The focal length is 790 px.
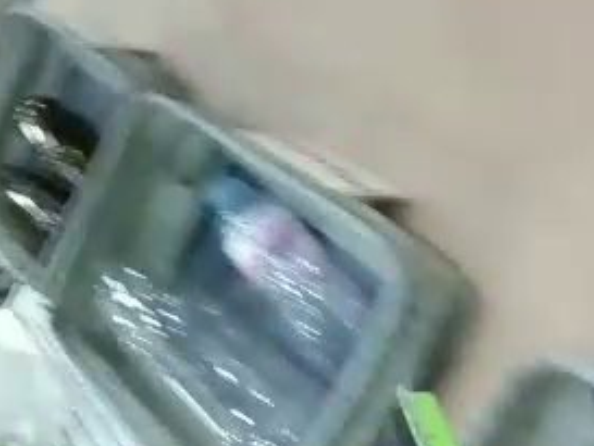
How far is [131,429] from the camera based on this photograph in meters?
0.555

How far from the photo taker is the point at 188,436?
57.8cm

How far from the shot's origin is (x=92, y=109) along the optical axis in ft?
2.688

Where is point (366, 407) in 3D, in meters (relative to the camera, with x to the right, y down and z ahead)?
(0.042, 0.107, 0.452)

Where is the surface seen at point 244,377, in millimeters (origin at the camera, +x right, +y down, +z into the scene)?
(-38, 117, 594)

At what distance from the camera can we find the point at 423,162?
1.818 ft

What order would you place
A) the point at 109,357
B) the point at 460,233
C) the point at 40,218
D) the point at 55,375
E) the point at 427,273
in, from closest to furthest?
the point at 427,273
the point at 460,233
the point at 109,357
the point at 40,218
the point at 55,375

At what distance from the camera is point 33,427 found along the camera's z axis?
976 mm

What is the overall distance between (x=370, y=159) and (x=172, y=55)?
0.280 meters

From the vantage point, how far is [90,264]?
659 mm

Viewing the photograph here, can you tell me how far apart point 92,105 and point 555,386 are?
0.580 meters

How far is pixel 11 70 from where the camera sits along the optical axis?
86.5 cm

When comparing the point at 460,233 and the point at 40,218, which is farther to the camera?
the point at 40,218

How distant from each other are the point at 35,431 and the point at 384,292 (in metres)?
0.633

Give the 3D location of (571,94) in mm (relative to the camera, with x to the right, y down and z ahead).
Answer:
(181, -82, 495)

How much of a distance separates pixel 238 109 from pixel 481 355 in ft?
1.034

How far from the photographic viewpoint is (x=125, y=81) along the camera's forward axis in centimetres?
67.9

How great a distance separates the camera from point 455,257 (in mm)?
519

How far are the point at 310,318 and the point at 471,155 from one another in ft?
0.534

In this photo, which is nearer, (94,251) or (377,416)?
(377,416)

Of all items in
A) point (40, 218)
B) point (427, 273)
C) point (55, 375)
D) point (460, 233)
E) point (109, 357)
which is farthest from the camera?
point (55, 375)

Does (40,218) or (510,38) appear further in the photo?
(40,218)

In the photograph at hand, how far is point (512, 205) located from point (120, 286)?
1.162 feet
